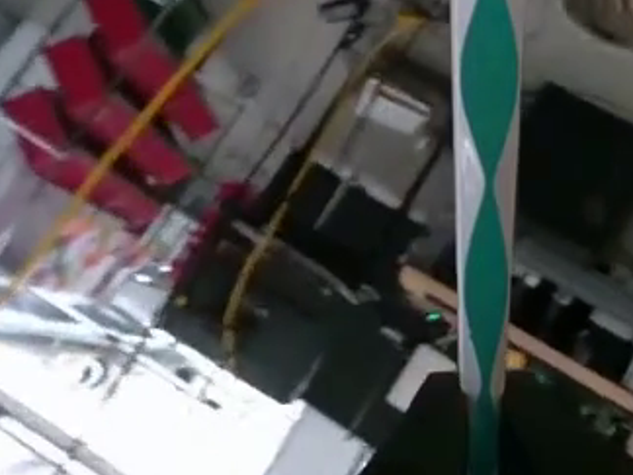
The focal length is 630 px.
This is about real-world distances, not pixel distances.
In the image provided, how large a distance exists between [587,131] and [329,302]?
1175 mm

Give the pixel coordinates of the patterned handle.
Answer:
[481,458]

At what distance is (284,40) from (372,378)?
71.28 inches

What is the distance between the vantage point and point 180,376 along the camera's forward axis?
452.1cm

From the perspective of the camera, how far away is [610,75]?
1.894 m

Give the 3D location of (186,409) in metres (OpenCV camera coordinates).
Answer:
(-0.868, 1.182, 4.470)

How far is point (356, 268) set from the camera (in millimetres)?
2641

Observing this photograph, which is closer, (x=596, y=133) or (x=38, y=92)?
(x=596, y=133)

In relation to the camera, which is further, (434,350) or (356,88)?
(356,88)

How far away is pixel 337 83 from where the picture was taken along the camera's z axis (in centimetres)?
328.0

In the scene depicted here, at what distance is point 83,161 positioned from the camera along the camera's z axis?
131.78 inches

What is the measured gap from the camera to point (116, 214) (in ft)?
12.465

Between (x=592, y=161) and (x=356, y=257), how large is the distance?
1055mm

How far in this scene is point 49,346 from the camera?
4537 mm

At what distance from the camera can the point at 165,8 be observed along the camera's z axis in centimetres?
334.4

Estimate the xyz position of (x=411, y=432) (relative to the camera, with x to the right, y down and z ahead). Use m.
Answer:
(0.011, 0.024, 0.075)

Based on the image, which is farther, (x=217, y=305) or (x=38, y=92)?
(x=38, y=92)

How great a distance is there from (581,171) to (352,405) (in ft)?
6.462
